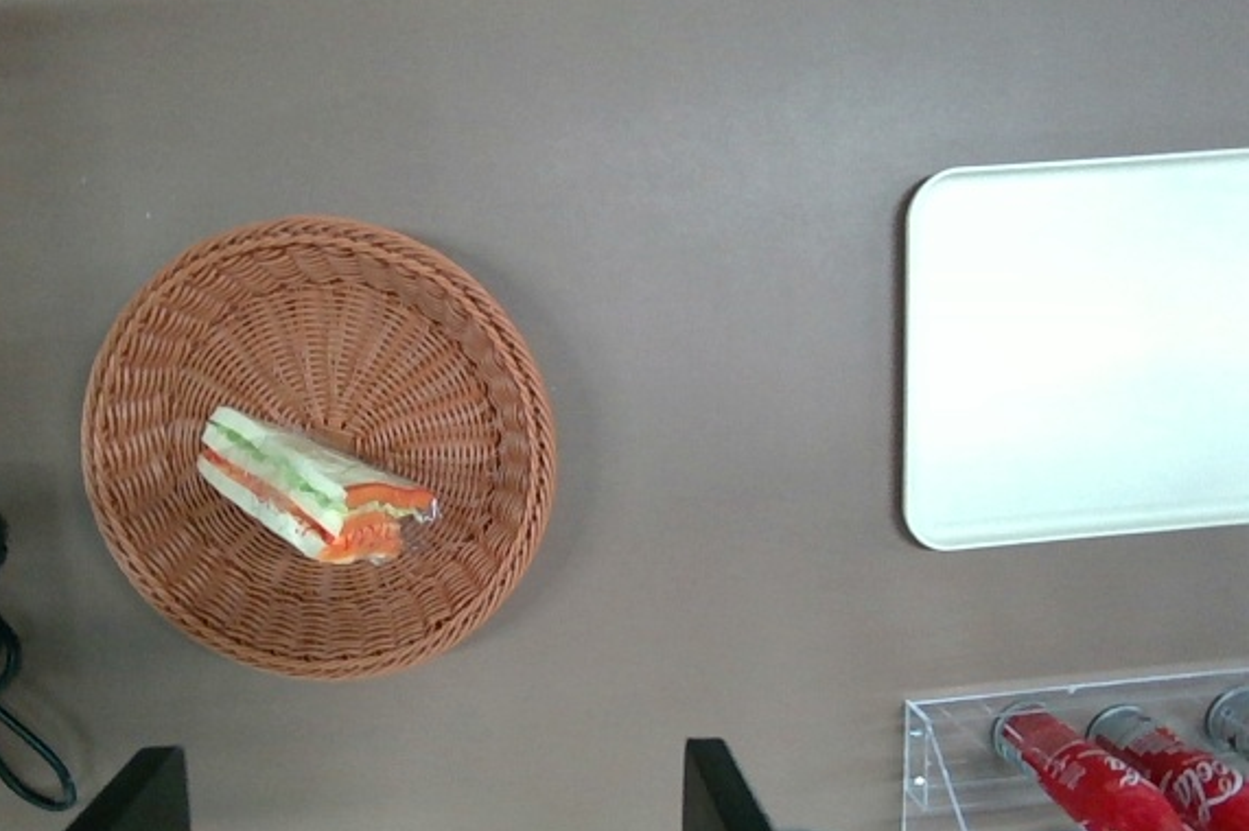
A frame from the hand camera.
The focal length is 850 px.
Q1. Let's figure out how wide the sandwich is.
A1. 0.065 m

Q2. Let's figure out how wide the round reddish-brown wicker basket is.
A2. 0.297 m

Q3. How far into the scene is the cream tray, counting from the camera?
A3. 0.601 m

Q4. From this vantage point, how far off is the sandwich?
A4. 0.502 m

